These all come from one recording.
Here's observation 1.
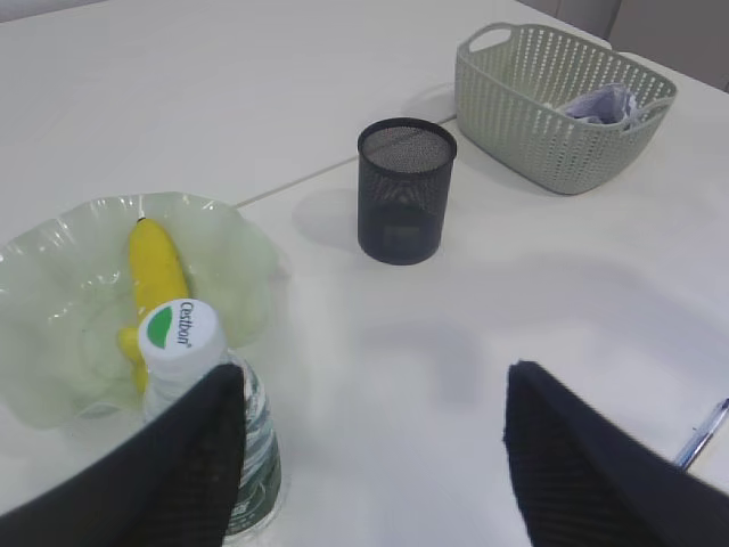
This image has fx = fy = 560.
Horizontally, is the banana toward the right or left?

left

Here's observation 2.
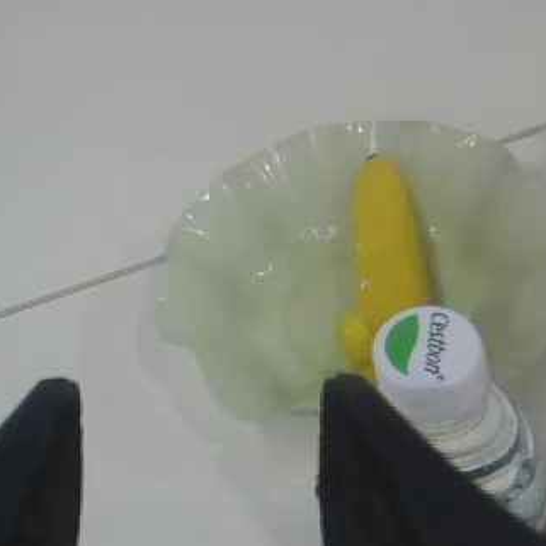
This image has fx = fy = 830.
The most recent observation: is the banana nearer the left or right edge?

right

